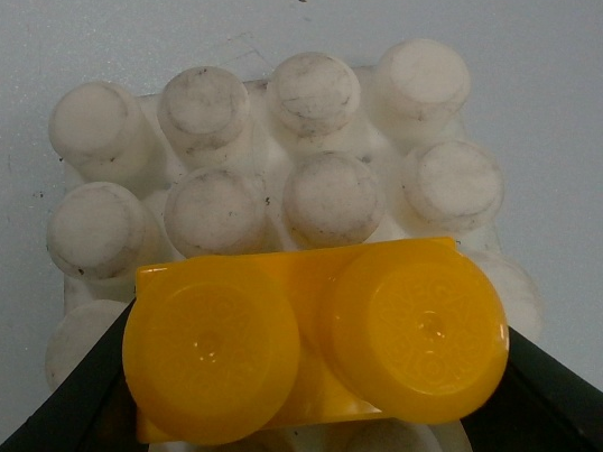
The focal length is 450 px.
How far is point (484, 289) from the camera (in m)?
0.066
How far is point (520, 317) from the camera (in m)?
0.101
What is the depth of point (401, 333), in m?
0.063
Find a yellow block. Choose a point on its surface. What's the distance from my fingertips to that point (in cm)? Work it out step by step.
Where the fingertips would meet: pixel (283, 283), depth ≈ 10.2 cm
Yellow block: pixel (242, 344), depth ≈ 6.3 cm
Ahead = object depth - fingertip depth = 6.3 - 10.2 = -3.9 cm
Right of the fingertips ≈ -0.9 cm
Down from the fingertips ≈ 0.1 cm
Straight-line distance = √(ahead² + right² + down²) = √((-3.9)² + (-0.9)² + 0.1²) = 4.0 cm
